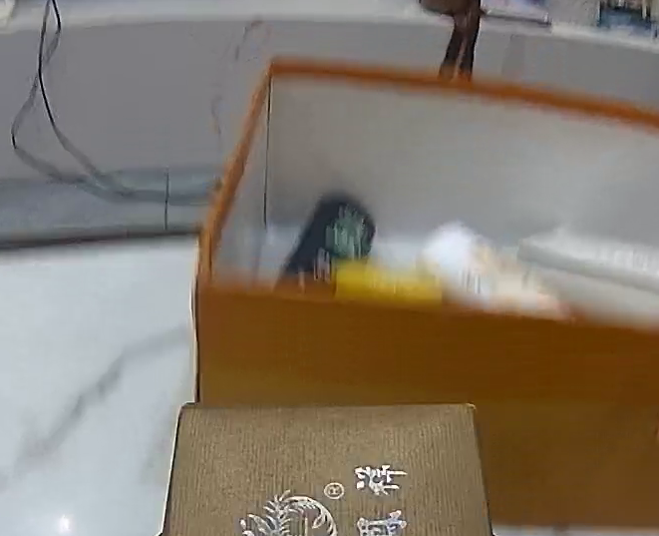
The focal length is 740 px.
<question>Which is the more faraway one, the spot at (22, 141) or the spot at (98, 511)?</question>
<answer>The spot at (22, 141)</answer>
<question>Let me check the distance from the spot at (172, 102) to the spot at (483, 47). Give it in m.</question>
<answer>Around 0.6m</answer>
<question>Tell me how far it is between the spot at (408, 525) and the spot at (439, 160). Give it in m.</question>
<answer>Around 0.3m</answer>
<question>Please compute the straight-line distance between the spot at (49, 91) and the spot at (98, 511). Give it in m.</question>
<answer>Around 1.1m</answer>
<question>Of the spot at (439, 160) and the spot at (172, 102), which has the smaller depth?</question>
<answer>The spot at (439, 160)</answer>
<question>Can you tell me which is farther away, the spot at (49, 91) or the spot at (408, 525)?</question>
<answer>The spot at (49, 91)</answer>
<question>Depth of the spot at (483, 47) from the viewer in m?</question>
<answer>Around 1.3m</answer>
